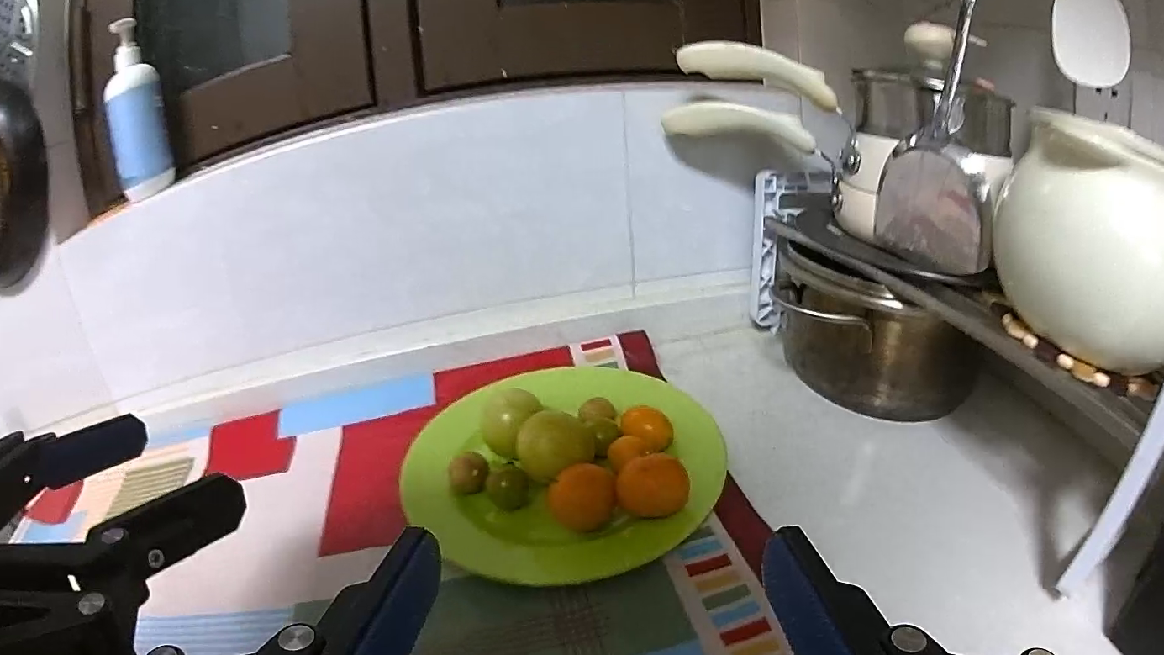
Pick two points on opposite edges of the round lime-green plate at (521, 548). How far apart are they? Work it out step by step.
Real size ≈ 21.5 cm
Edge pixels: (401, 499), (724, 453)
Size in pixels = √((724 − 401)² + (499 − 453)²) = 326 px
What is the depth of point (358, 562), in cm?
29.2
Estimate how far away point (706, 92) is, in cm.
41.4
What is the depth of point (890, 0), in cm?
33.0
